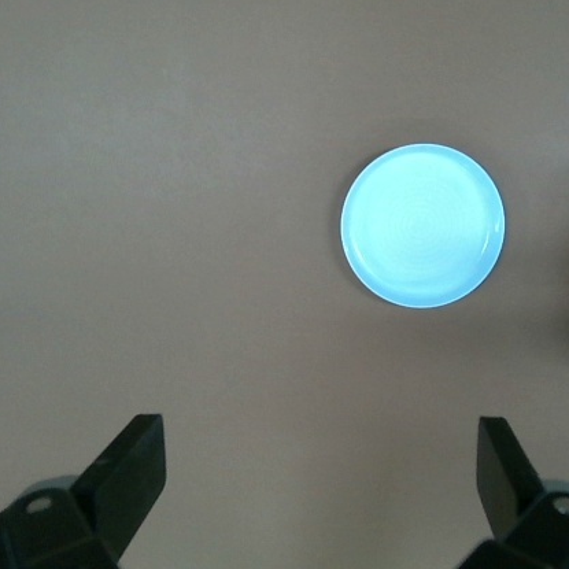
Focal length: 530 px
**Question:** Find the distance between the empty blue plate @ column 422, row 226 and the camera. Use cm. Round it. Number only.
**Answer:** 62

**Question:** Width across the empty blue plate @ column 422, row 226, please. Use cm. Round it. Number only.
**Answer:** 19

